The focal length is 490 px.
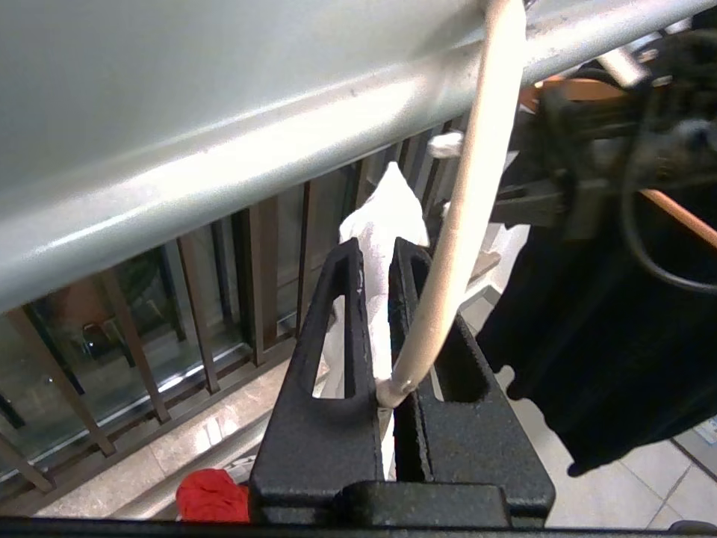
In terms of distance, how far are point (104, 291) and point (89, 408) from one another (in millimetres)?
303

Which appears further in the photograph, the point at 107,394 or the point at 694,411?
the point at 107,394

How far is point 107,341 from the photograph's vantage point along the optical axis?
0.832 meters

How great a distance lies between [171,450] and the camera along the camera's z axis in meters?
1.055

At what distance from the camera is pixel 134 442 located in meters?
1.012

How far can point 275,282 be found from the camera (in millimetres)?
1041

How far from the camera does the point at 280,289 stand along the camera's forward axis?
1.102 m

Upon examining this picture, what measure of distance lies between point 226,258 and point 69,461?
1.747 feet

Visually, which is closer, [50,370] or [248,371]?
[50,370]

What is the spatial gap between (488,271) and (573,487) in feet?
2.460

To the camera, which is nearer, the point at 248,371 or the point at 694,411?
the point at 694,411

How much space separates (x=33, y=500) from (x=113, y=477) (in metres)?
0.147

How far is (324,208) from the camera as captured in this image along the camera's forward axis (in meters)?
1.003

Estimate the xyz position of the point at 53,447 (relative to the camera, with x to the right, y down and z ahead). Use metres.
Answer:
(-0.602, 0.353, 0.918)

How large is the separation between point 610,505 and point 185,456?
1.153 meters

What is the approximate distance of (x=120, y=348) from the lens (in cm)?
86.5

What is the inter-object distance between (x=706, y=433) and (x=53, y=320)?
1.706m

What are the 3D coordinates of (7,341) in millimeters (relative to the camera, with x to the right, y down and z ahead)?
(-517, 107, 685)

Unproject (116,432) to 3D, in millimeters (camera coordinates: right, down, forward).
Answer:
(-517, 349, 1007)

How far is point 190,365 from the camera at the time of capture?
41.30 inches

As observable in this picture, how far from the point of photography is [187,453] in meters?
1.057
